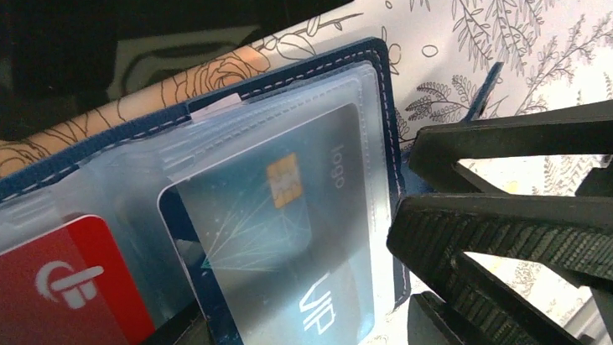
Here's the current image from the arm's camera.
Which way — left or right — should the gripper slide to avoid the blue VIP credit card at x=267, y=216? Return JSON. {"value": "right"}
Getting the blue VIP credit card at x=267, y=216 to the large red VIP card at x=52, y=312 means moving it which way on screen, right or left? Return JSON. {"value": "left"}
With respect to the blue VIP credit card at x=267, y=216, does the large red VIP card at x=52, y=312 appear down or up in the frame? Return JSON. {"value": "down"}
